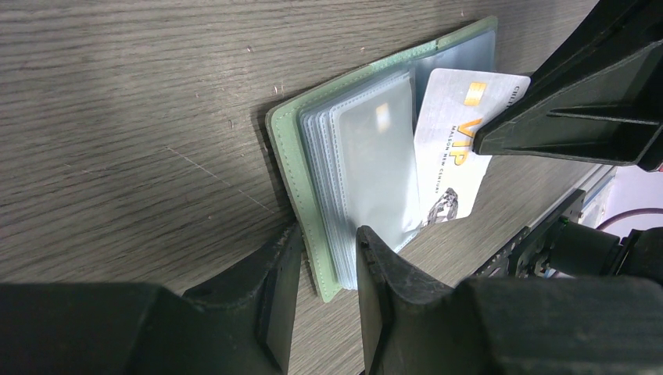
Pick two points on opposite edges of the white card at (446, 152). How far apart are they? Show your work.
Real size ≈ 7.8 cm
Endpoints: (420, 210), (483, 72)
Size in the image = √((483 − 420)² + (210 − 72)²) = 152 px
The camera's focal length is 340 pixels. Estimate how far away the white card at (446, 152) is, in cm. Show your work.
Depth = focal length × real size ÷ size in the image = 340 × 7.8 ÷ 152 = 17.4 cm
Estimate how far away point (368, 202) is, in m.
0.155
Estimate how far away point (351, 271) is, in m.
0.165
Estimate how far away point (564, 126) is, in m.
0.169
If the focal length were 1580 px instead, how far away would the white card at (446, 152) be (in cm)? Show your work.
Depth = focal length × real size ÷ size in the image = 1580 × 7.8 ÷ 152 = 81.1 cm
